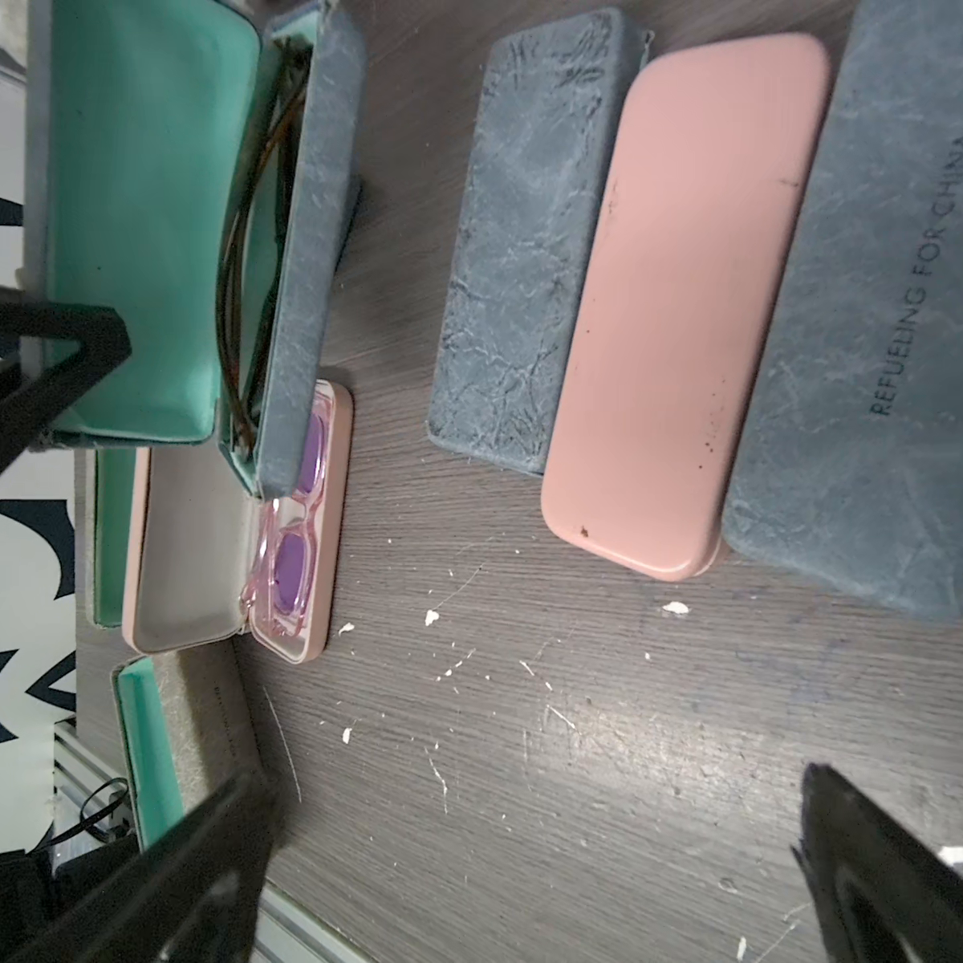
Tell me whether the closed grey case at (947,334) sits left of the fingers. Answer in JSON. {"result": false}
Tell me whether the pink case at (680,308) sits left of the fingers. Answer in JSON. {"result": false}
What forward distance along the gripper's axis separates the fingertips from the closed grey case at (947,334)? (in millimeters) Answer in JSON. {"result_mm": 76}
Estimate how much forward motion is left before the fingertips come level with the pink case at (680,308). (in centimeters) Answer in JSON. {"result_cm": 12.5}
